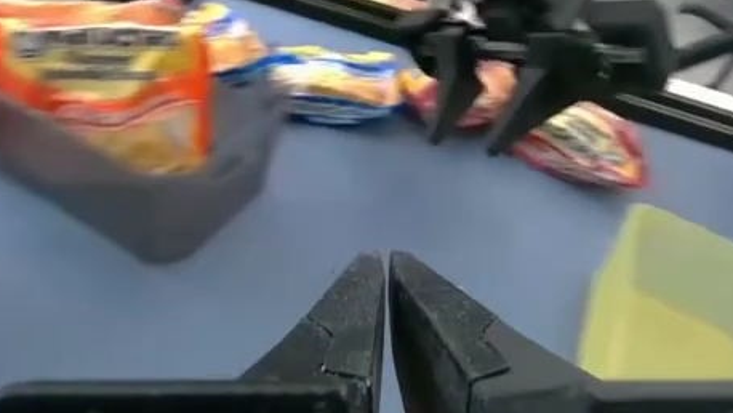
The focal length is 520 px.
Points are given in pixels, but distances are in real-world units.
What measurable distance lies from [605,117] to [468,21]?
218 millimetres

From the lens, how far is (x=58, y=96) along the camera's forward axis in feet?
1.003

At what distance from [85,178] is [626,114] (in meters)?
0.585

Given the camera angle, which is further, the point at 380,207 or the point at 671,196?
the point at 671,196

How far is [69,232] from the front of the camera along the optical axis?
12.66 inches

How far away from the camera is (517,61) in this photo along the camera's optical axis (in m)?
0.350

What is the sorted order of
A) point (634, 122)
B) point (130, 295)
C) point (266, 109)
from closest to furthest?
point (130, 295) < point (266, 109) < point (634, 122)

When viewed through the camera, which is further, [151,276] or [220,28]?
[220,28]

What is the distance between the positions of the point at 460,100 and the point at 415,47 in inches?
2.87

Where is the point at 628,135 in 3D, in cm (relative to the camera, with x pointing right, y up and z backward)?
(25.0, 6.9, -50.5)

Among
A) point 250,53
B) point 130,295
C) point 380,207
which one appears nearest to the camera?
point 130,295

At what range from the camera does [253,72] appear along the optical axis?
0.485m

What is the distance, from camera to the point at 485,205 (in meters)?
0.440

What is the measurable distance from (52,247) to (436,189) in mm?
288

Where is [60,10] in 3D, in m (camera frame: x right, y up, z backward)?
(-0.196, 0.125, -0.314)

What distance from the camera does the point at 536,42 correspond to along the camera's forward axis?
30.9cm

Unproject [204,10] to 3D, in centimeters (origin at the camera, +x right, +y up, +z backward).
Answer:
(-16.5, 19.9, -50.9)

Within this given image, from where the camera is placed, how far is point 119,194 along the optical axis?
0.285m

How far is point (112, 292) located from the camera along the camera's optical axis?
299mm

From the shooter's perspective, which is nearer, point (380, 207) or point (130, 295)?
point (130, 295)

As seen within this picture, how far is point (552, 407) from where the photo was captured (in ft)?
0.139

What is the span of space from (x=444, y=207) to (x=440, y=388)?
1.179ft
